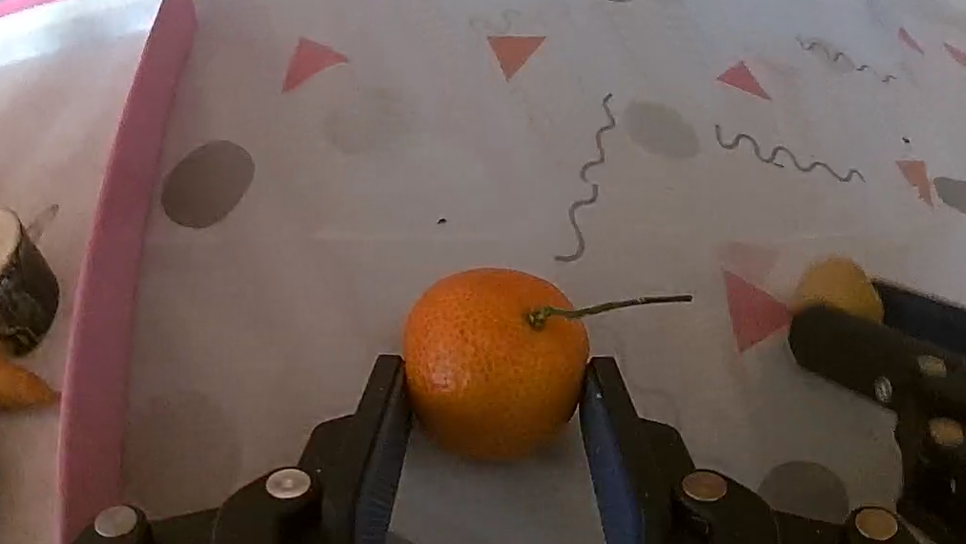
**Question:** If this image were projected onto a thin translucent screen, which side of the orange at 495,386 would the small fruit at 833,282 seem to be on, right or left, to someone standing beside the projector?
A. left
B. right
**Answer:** B. right

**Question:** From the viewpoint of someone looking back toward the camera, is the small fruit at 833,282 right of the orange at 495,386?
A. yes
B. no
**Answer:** B. no

